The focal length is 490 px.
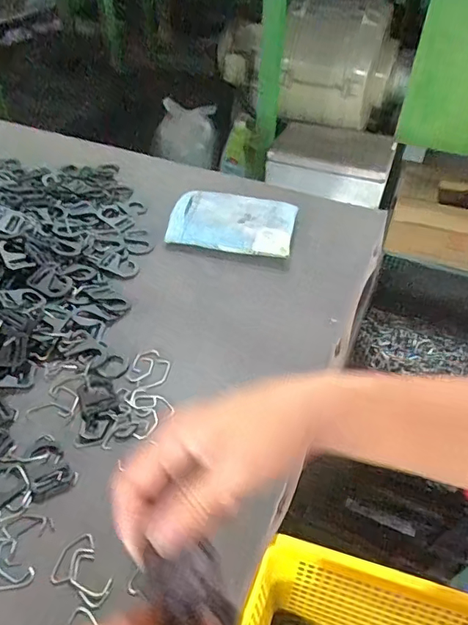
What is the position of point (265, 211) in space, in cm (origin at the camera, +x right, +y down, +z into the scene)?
(4.2, -13.5, 67.9)

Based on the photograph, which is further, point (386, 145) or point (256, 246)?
point (386, 145)

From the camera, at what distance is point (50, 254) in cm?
59.9

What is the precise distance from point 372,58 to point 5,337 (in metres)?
1.74

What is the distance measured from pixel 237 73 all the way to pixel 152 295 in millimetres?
1559

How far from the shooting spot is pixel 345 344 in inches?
21.79

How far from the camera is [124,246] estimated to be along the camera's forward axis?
25.61 inches

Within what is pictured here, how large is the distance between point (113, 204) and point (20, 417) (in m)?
0.39

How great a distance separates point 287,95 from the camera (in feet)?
6.05

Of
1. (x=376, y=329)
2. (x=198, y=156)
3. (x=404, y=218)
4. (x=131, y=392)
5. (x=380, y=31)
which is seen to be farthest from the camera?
(x=198, y=156)

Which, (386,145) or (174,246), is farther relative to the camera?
(386,145)

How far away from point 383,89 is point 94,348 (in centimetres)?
179.6

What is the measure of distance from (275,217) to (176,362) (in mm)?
268

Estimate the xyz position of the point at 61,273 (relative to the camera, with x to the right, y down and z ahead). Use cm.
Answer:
(-20.4, -4.6, 58.4)

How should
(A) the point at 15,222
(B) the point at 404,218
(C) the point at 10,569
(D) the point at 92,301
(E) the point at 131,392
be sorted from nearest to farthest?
(C) the point at 10,569, (E) the point at 131,392, (D) the point at 92,301, (A) the point at 15,222, (B) the point at 404,218

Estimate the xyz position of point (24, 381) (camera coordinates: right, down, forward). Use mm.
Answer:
(-205, 67, 472)

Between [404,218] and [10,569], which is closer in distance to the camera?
[10,569]

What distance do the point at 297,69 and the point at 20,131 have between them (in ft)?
3.93

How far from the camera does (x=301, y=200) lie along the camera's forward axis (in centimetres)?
74.0

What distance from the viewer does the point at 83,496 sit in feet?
1.26

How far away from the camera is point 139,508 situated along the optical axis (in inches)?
9.21

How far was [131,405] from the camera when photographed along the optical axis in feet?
1.50

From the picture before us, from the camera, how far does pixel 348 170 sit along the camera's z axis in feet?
5.47
